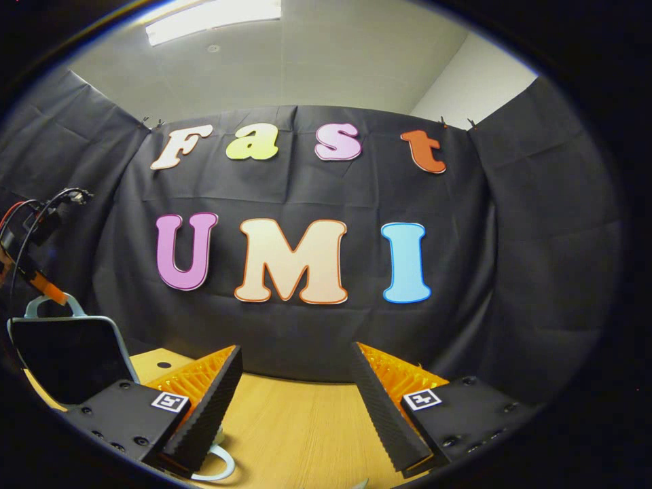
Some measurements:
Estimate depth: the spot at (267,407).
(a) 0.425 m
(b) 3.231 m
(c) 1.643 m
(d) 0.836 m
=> (a) 0.425 m
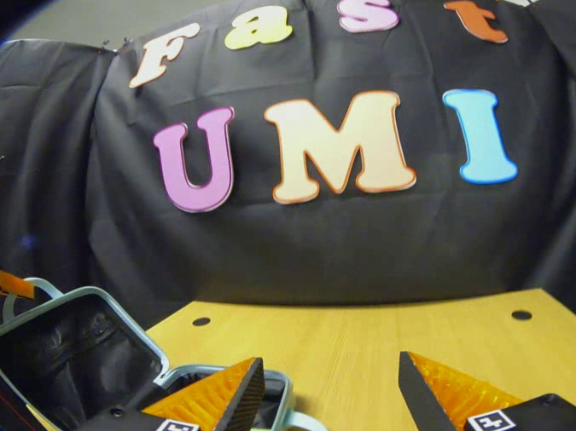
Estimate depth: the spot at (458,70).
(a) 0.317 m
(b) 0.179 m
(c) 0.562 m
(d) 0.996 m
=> (c) 0.562 m
